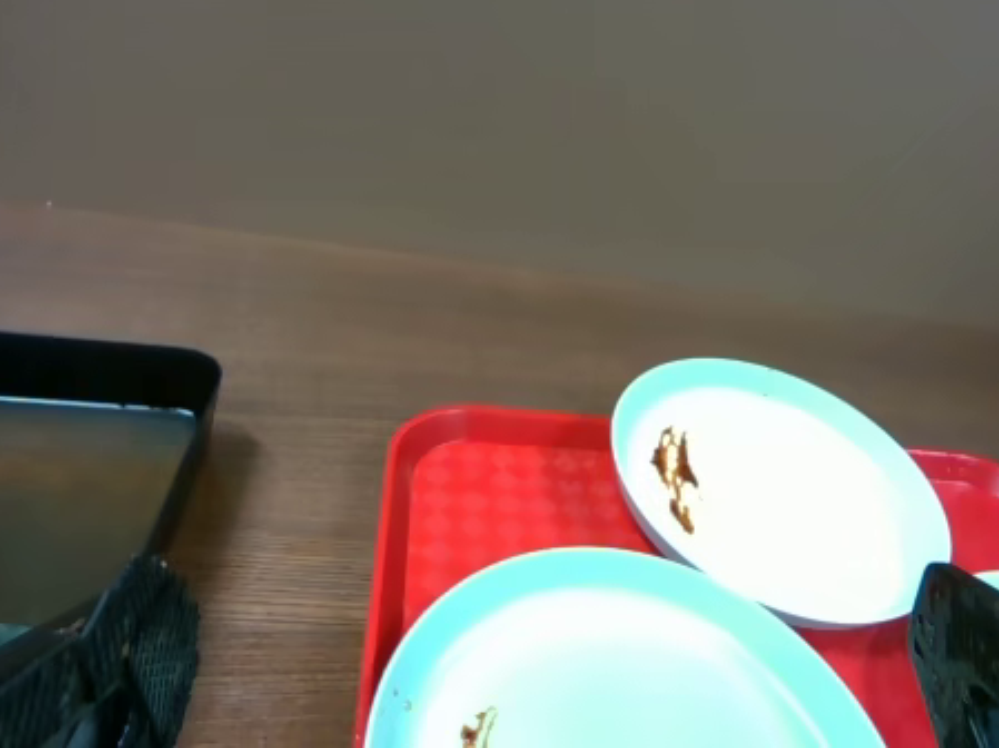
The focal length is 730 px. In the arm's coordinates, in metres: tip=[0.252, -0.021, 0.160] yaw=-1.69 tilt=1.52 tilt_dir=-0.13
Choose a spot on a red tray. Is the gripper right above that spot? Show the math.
Red tray: at (499, 473)
Where the gripper would land: below the image
Offset right in the image ~ 0.005 m
Offset up in the image ~ 0.234 m
Image right, in the arm's axes = (cos(yaw), sin(yaw)) = (cos(-1.69), sin(-1.69)) = (-0.119, -0.993)
Image up, in the arm's axes = (-sin(yaw), cos(yaw)) = (0.993, -0.119)
Move = offset right * image right + offset up * image up = 0.005 * (-0.119, -0.993) + 0.234 * (0.993, -0.119) = (0.232, -0.033) m
New position = tip + move = (0.252, -0.021) + (0.232, -0.033) = (0.484, -0.054) m
Distance to move = sqrt(0.232**2 + (-0.033)**2) = 0.234 m
Lined up (within 0.02 m)? 0.234 >= 0.02, so no
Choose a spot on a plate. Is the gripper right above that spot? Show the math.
Plate: at (588, 646)
Where the gripper would land: below the image
Offset right in the image ~ 0.049 m
Offset up in the image ~ 0.131 m
Image right, in the arm's axes = (cos(yaw), sin(yaw)) = (cos(-1.69), sin(-1.69)) = (-0.119, -0.993)
Image up, in the arm's axes = (-sin(yaw), cos(yaw)) = (0.993, -0.119)
Move = offset right * image right + offset up * image up = 0.049 * (-0.119, -0.993) + 0.131 * (0.993, -0.119) = (0.124, -0.064) m
New position = tip + move = (0.252, -0.021) + (0.124, -0.064) = (0.376, -0.085) m
Distance to move = sqrt(0.124**2 + (-0.064)**2) = 0.140 m
Lined up (within 0.02 m)? 0.140 >= 0.02, so no
